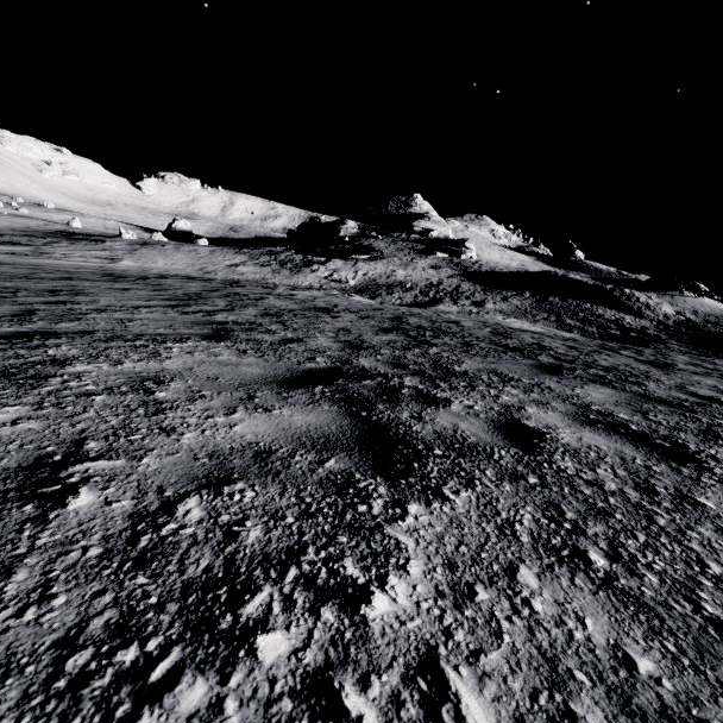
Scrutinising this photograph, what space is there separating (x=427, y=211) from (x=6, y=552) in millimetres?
85447

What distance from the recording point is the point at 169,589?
968 millimetres

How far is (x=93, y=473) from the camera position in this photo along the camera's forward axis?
1450 millimetres

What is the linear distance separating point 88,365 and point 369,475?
8.24 ft

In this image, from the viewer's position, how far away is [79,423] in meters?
1.88

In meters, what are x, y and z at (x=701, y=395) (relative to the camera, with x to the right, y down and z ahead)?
(4.66, 0.47, 5.20)

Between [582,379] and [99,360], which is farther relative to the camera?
[582,379]

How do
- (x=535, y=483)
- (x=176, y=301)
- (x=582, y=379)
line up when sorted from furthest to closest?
(x=176, y=301), (x=582, y=379), (x=535, y=483)

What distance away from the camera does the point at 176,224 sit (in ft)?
241

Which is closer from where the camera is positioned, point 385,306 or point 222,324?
point 222,324

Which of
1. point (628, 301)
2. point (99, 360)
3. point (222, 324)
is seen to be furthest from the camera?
point (628, 301)

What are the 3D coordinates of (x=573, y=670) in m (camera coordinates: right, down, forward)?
(0.51, 0.75, 0.91)

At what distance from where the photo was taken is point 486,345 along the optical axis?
8566 mm

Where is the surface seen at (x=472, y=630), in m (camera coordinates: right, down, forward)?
(0.29, 0.70, 0.98)

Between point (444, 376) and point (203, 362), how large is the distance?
2.66m

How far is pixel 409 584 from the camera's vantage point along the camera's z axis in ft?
3.65

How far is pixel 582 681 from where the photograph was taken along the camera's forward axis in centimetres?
88

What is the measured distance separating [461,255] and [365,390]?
170ft

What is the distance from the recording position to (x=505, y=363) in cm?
622

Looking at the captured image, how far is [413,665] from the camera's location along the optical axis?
2.81ft

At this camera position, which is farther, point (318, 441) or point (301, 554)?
point (318, 441)

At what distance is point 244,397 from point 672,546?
248 cm

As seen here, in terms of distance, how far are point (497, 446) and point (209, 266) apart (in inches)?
1189
